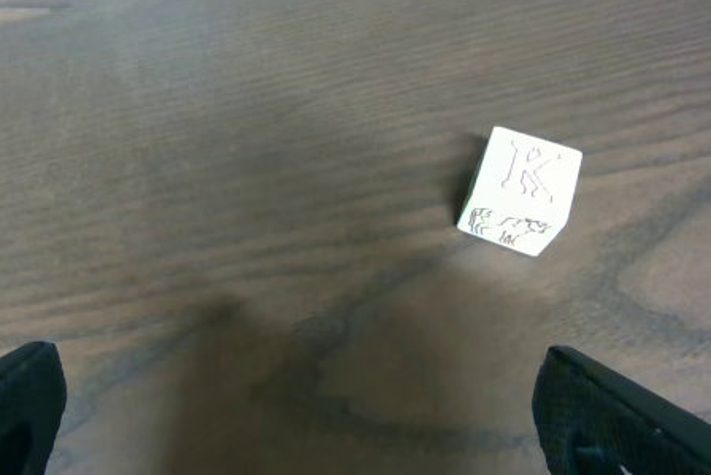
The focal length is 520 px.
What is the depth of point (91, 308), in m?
0.19
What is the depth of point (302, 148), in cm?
22.0
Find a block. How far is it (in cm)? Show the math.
Position in the image: (518, 205)
Edges: (504, 244), (541, 140)
Apparent size = √((541 − 504)² + (244 − 140)²) = 110 px
Physical size ≈ 3.9 cm
Depth = focal length × physical size ÷ apparent size = 520 × 3.9 ÷ 110 = 18.4 cm
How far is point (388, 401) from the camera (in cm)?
17.0
